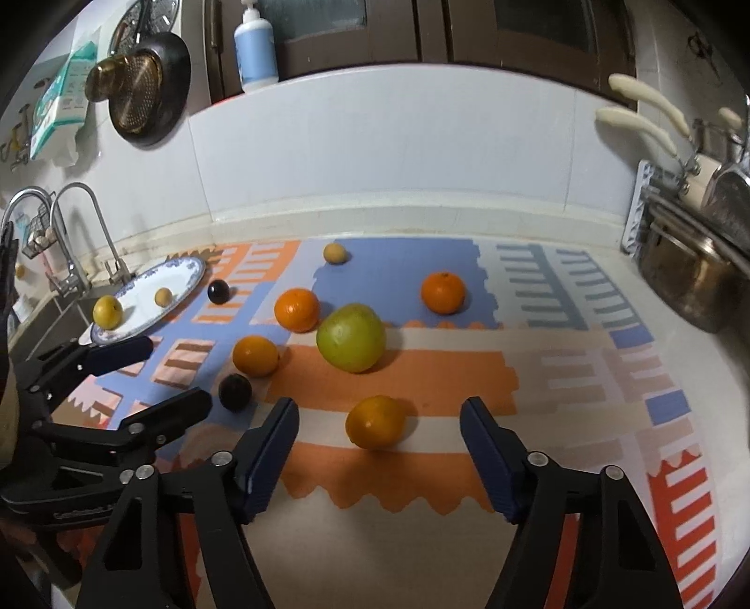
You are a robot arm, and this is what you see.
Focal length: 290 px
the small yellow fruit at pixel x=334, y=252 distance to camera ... 33.4 cm
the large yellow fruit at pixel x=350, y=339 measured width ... 4.7 cm
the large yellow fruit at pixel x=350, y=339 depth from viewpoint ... 18.9 cm
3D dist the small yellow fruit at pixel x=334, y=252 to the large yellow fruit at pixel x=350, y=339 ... 17.6 cm
